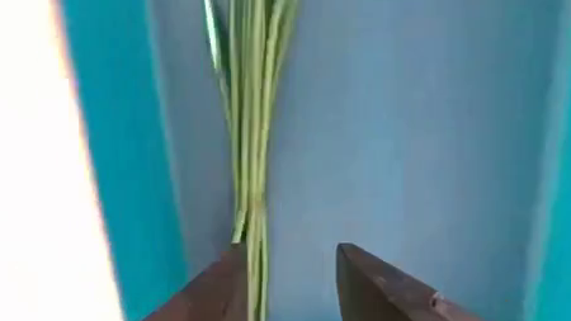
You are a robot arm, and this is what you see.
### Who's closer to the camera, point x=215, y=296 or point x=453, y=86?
Point x=215, y=296.

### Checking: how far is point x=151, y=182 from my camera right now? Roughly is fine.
0.17 meters.

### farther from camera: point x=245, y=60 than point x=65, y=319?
No.

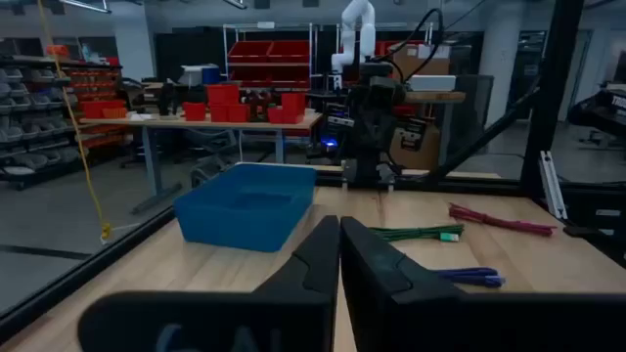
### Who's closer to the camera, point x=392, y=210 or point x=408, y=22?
Point x=392, y=210.

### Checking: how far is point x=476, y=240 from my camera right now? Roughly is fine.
0.52 meters.

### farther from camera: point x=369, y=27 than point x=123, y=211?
No.

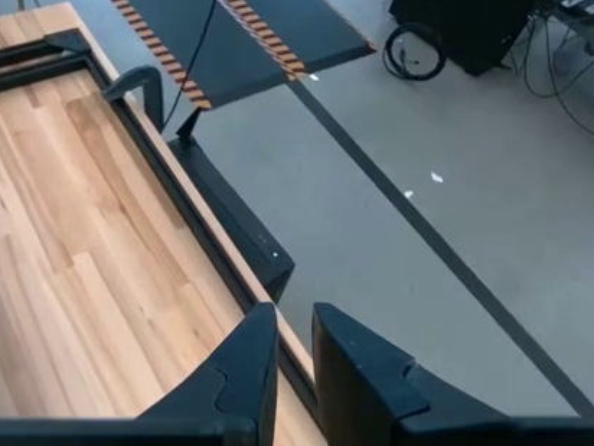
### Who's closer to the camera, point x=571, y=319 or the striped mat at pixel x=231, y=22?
Point x=571, y=319.

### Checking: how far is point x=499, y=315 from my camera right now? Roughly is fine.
1.77 meters.

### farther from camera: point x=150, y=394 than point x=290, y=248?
No.

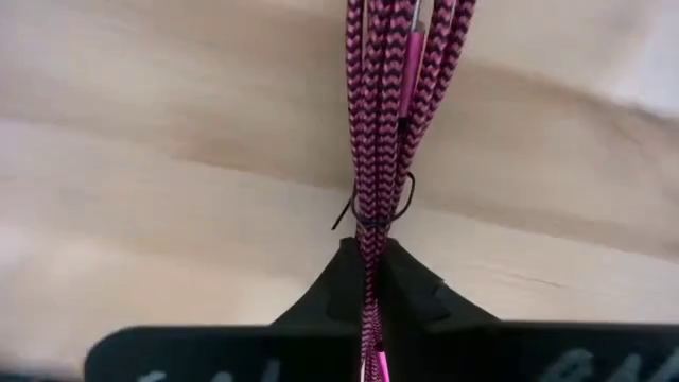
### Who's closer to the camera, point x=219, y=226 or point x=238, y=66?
Point x=238, y=66.

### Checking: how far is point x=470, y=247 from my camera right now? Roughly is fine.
0.12 meters.

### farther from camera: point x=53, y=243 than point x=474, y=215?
Yes.

